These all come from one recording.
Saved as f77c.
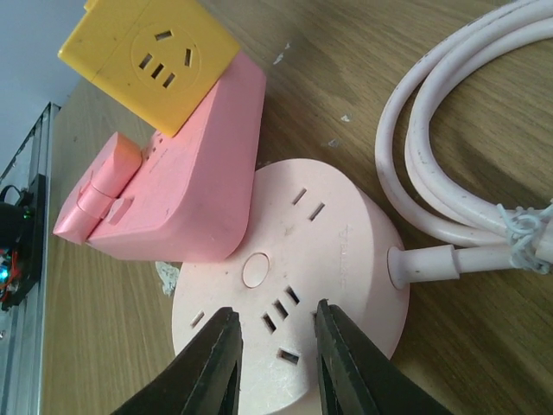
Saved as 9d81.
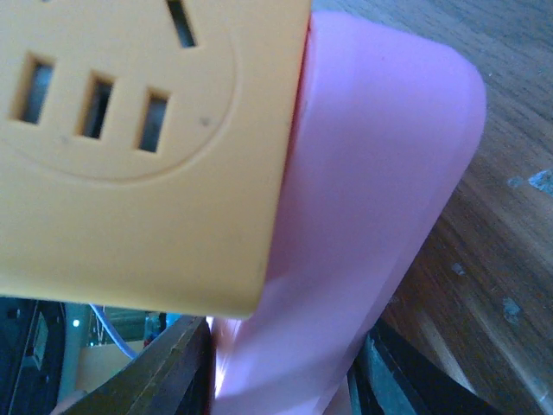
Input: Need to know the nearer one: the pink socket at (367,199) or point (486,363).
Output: pink socket at (367,199)
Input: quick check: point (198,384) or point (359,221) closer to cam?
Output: point (359,221)
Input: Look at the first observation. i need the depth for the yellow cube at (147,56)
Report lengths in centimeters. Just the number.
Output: 15.0
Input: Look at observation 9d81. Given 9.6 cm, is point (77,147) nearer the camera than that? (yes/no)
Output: yes
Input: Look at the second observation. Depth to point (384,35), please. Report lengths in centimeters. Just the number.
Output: 5.4
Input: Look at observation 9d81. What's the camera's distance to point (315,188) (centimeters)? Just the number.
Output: 5.6
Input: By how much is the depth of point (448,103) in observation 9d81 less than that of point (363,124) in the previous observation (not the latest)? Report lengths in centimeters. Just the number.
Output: 11.1
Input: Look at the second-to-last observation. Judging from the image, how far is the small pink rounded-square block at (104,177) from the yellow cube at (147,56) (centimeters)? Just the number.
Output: 7.5
